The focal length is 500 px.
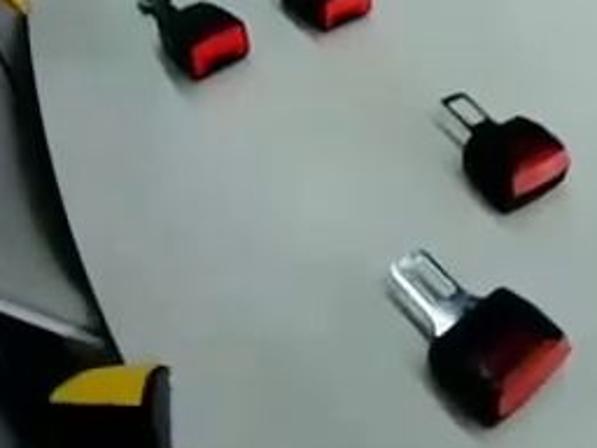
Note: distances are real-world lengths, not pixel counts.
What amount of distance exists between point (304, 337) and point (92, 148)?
0.631 ft

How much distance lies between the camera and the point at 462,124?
29.4 cm

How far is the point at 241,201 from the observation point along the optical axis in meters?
0.276

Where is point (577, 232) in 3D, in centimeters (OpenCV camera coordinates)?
(15.3, 0.8, 24.3)

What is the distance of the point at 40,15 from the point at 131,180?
28.3 centimetres

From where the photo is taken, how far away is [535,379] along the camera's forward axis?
18.3 centimetres

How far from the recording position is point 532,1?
38.3cm

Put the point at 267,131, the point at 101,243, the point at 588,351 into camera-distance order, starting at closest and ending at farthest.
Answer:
1. the point at 588,351
2. the point at 101,243
3. the point at 267,131

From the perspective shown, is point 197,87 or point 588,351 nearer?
point 588,351

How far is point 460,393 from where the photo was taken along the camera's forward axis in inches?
7.64

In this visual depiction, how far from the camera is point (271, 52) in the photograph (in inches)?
13.91

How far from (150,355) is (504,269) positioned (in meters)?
0.183

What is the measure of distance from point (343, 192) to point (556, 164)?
12.0 centimetres

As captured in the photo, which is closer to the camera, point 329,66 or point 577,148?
point 577,148

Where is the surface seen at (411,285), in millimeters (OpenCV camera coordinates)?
(55, 31, 238)

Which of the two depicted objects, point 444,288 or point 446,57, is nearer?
point 444,288

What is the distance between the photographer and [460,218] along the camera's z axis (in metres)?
0.257

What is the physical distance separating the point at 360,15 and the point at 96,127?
8.65 inches

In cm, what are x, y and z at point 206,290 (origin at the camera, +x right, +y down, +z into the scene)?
(-4.7, 3.4, 24.7)

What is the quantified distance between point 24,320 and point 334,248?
6.71 inches

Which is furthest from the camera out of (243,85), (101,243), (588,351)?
(243,85)

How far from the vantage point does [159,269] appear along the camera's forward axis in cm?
25.6

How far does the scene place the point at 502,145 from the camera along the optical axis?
24.5cm
